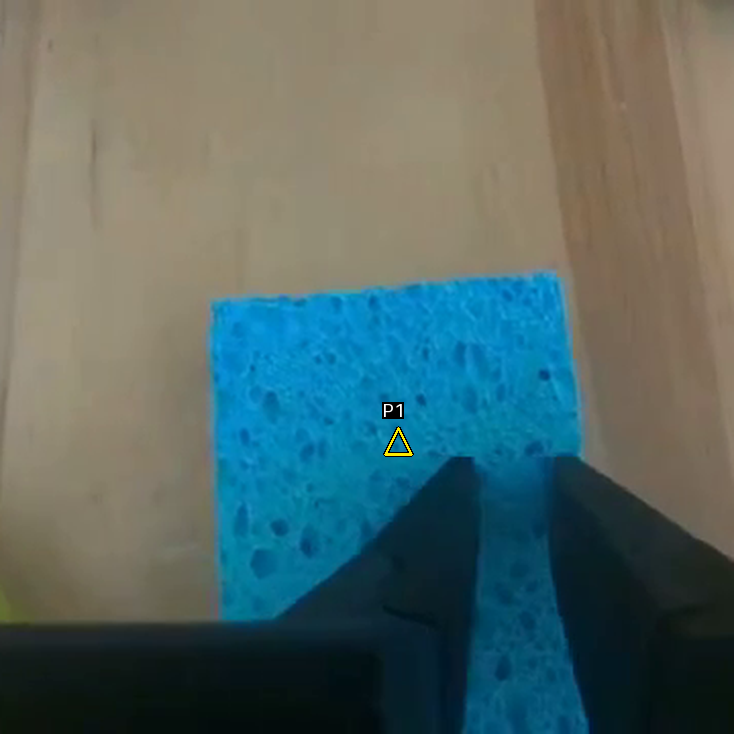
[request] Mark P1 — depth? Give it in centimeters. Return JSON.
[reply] {"answer_cm": 11.0}
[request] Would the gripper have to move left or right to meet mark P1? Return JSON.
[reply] {"answer": "left"}
